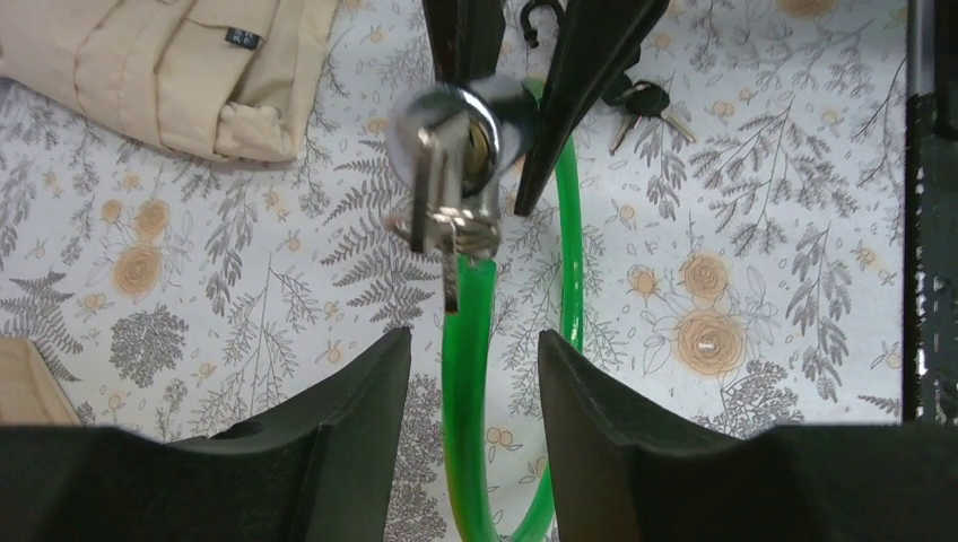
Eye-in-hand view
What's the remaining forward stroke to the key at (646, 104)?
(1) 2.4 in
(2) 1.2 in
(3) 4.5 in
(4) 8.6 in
(4)

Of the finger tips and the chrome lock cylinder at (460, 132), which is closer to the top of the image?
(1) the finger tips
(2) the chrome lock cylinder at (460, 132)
(2)

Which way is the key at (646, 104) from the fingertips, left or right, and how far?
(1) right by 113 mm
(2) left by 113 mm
(1)

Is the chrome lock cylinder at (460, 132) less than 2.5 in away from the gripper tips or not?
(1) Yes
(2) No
(2)

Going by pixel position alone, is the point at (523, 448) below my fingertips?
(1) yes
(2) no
(1)

